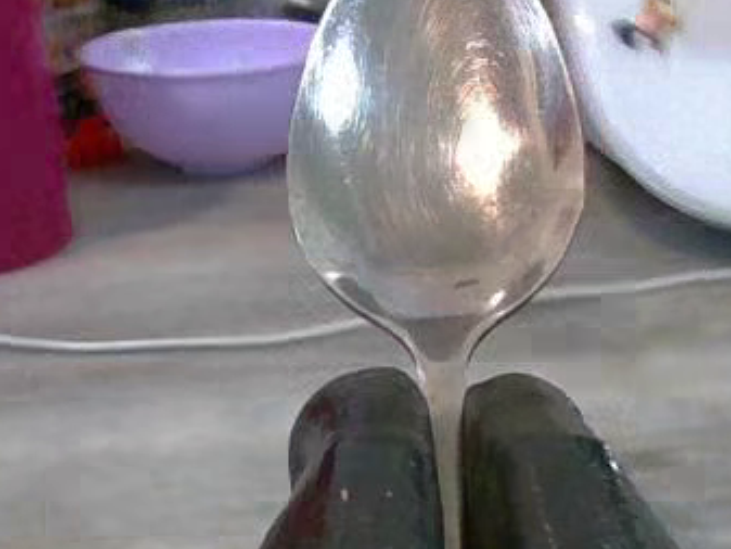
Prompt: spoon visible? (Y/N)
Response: Y

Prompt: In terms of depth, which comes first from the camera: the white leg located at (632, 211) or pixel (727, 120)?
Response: I don't see the white leg anywhere in the frame.

